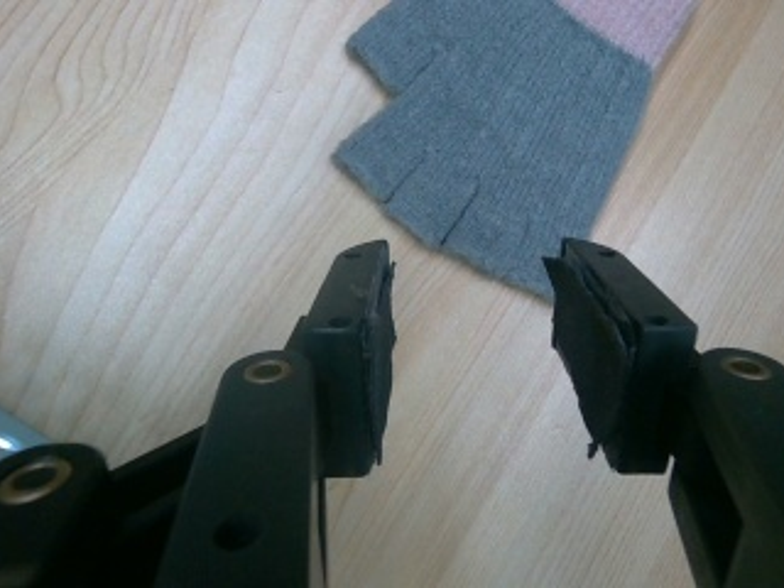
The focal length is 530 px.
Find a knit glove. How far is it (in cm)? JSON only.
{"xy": [486, 155], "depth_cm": 18.7}
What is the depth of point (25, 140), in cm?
17.5
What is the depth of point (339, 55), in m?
0.20
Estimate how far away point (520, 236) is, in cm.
18.6
